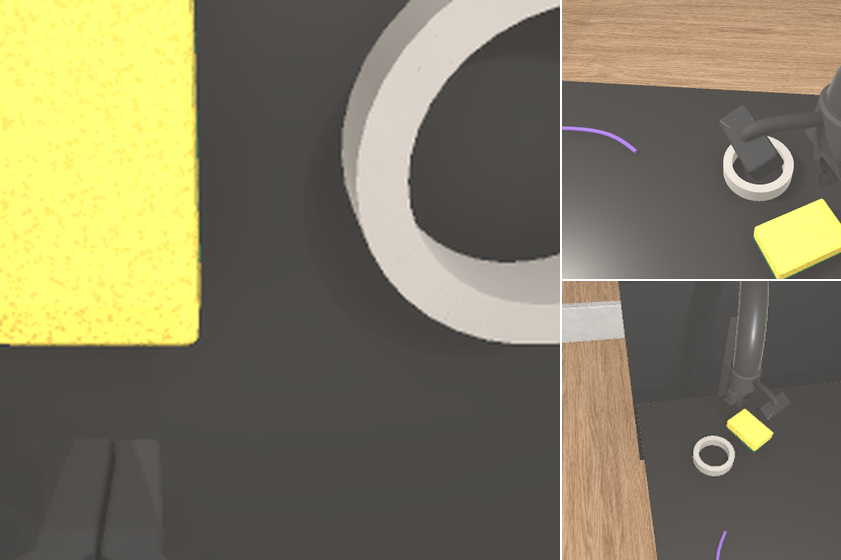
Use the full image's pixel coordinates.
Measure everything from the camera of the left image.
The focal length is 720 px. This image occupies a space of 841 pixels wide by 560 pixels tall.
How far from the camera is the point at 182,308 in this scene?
7.27 inches

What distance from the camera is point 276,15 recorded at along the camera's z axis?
18.1 cm

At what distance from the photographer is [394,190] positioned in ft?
0.59

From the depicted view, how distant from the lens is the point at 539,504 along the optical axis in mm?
266

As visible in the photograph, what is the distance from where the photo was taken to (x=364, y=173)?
177mm

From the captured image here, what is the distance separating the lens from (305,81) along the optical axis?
190 mm

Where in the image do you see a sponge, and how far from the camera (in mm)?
(55, 126), 159 mm

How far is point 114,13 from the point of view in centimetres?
14.9

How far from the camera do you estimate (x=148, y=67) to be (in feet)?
0.51
